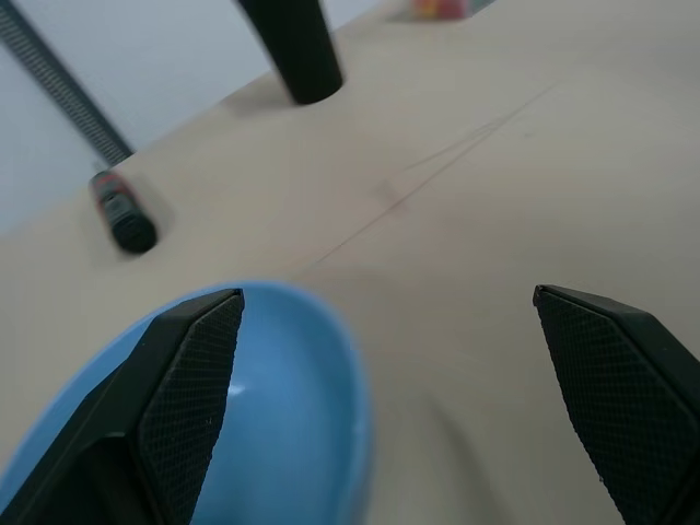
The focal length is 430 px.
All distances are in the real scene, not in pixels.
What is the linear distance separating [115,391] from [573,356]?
0.269 ft

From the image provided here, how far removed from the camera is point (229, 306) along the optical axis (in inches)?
3.62

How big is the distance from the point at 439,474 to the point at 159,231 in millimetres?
333

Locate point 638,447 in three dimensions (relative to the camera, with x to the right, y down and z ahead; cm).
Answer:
(4.4, 2.9, 6.7)

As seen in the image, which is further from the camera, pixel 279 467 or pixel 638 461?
pixel 279 467

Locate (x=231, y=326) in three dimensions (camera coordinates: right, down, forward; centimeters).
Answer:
(-2.6, 1.4, 9.3)

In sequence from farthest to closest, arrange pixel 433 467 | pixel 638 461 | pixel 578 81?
pixel 578 81 > pixel 433 467 > pixel 638 461

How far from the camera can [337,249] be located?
273 mm

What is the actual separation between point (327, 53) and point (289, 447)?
38.4cm

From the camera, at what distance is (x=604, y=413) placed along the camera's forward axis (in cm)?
7.6

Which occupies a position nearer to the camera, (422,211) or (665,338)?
(665,338)

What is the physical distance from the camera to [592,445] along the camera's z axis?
79 millimetres

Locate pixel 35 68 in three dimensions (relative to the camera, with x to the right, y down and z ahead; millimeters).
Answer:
(-497, -306, 673)

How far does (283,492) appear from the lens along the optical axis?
162mm

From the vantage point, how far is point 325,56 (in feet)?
1.417

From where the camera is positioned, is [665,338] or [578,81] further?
[578,81]

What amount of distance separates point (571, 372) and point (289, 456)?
0.122 meters

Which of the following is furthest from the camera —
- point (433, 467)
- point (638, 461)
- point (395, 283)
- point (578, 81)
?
point (578, 81)

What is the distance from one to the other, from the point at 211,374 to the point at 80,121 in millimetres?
820

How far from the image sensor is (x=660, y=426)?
6.3cm

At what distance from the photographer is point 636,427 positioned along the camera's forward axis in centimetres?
6.8

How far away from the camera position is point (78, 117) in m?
0.722

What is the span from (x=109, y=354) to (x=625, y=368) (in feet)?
0.631
